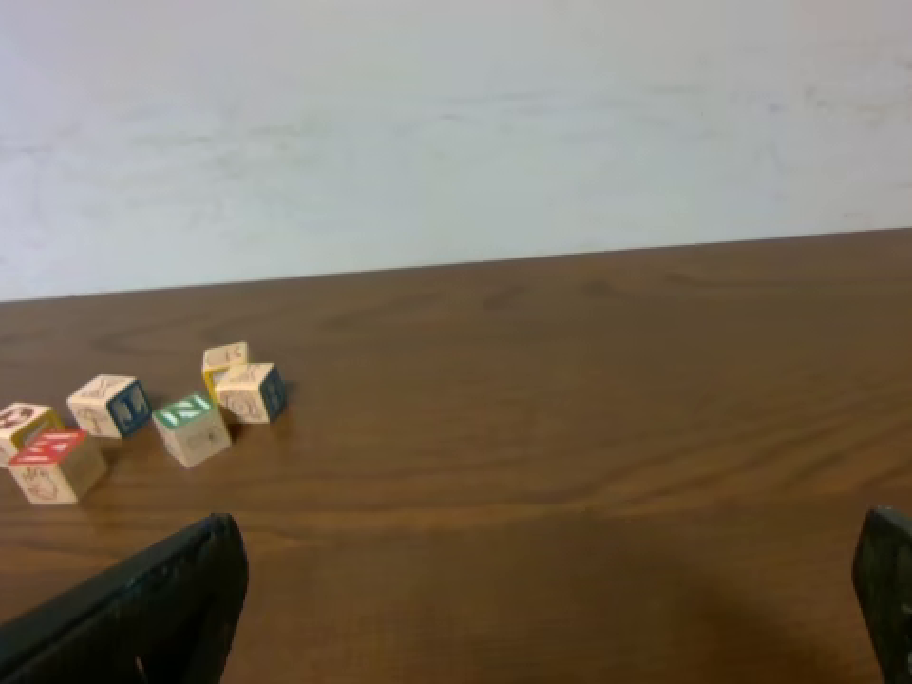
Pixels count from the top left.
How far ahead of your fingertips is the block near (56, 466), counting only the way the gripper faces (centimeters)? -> 20.5
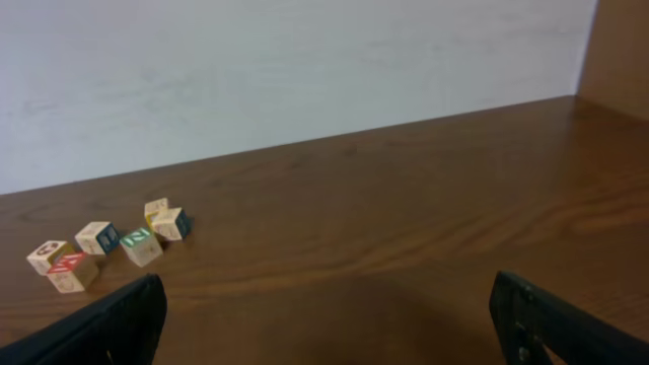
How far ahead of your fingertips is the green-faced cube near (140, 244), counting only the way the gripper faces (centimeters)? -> 23.4
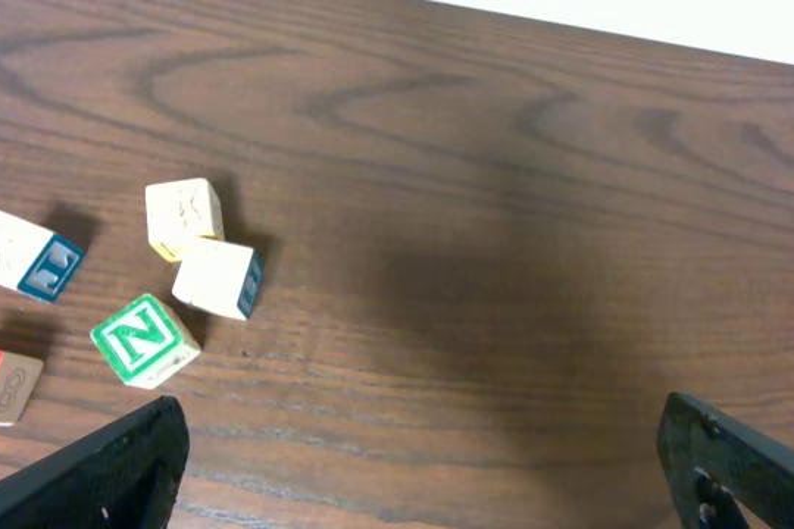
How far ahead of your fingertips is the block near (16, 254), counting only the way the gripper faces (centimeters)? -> 12.4
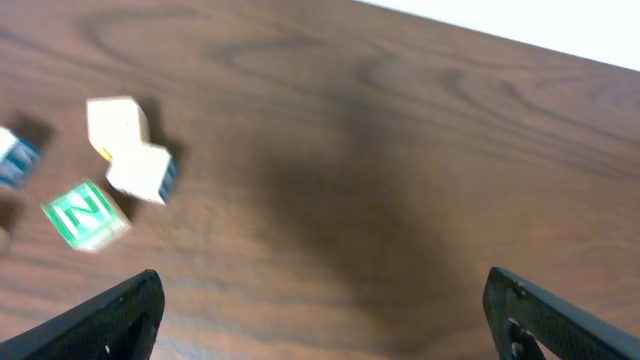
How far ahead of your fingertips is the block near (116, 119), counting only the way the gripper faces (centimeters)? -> 14.4
